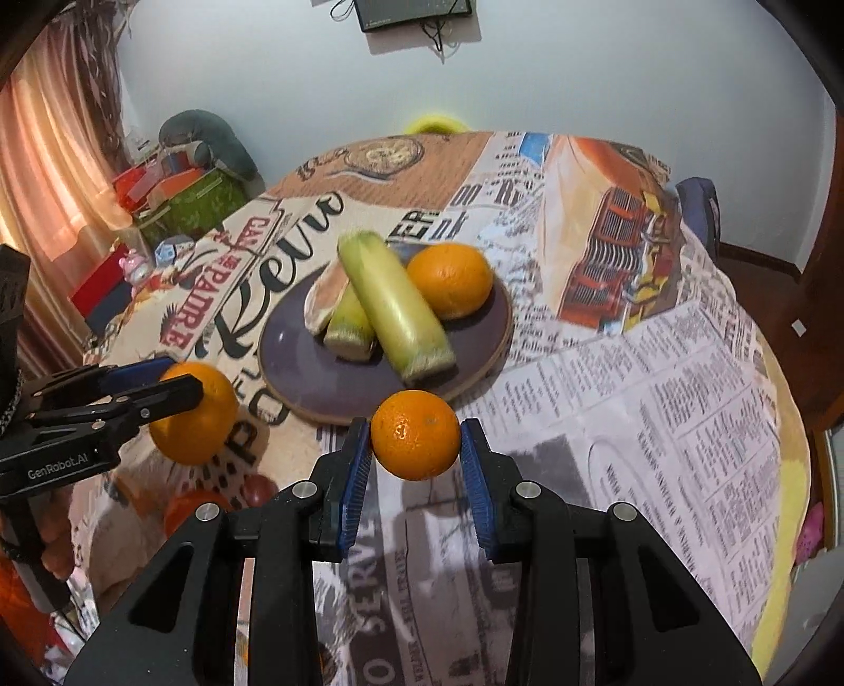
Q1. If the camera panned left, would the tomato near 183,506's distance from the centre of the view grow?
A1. no

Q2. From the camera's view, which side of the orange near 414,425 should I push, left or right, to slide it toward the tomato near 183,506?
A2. right

